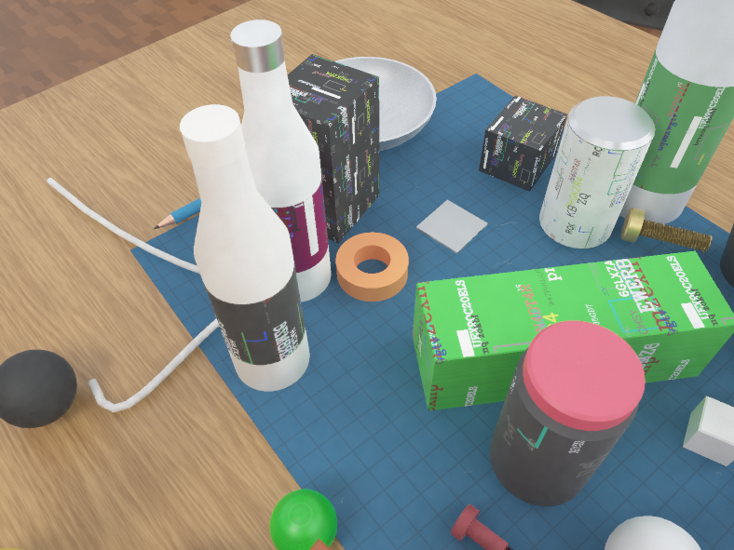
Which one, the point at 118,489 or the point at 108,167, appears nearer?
the point at 118,489

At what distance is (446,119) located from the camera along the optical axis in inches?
26.65

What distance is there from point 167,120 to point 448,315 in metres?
0.43

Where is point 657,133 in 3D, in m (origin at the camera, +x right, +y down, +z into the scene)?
(0.239, -0.116, 0.505)

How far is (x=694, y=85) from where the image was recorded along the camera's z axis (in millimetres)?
461

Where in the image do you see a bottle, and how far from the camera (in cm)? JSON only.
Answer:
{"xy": [282, 151], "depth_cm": 40.6}

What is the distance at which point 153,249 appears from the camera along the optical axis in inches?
21.93

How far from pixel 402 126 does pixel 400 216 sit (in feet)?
0.43

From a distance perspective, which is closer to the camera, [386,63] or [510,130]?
[510,130]

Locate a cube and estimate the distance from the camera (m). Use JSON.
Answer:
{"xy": [713, 431], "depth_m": 0.416}

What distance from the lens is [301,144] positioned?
1.357 ft

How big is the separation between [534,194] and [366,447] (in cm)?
30.5

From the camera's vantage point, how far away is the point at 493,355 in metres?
0.41

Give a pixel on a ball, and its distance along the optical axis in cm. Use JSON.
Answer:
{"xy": [33, 388], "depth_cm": 42.4}

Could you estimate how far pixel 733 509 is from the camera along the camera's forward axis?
0.41 m

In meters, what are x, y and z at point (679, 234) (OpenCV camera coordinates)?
(0.274, -0.036, 0.538)

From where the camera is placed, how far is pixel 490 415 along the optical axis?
1.501ft

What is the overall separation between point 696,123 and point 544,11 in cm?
41.1

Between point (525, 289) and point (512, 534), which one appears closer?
point (512, 534)

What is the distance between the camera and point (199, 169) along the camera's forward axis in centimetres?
31.9

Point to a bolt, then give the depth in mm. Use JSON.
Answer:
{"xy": [661, 232], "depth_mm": 543}
